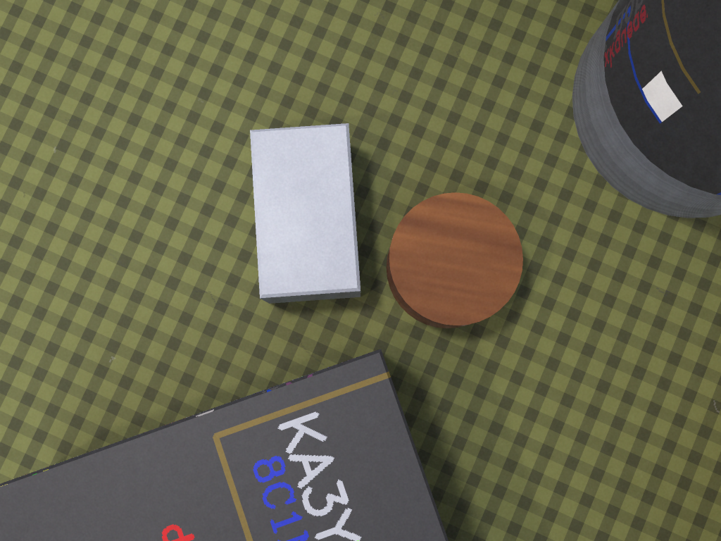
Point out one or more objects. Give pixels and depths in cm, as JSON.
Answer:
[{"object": "cylinder", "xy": [454, 260], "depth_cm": 27.0}]

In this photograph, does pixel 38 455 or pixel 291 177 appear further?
pixel 38 455

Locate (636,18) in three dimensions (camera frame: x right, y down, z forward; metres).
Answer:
(0.080, -0.073, 0.235)

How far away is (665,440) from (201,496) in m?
0.167

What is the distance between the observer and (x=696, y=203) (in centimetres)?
27.7

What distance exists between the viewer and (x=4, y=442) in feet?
0.960

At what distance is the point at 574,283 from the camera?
0.980ft

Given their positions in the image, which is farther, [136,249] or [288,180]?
[136,249]

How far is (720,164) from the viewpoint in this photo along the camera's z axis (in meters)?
0.236

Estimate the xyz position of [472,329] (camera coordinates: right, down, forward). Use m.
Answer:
(0.041, 0.021, 0.297)

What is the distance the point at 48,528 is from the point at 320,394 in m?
0.085

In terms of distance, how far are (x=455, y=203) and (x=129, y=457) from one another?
13.0cm

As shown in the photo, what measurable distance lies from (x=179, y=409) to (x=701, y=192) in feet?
0.636

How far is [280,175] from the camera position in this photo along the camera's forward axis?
0.893 ft

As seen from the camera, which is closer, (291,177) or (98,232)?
(291,177)

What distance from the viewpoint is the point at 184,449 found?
0.759 feet

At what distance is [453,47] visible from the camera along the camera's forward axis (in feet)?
1.010

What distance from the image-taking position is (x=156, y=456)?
9.09 inches
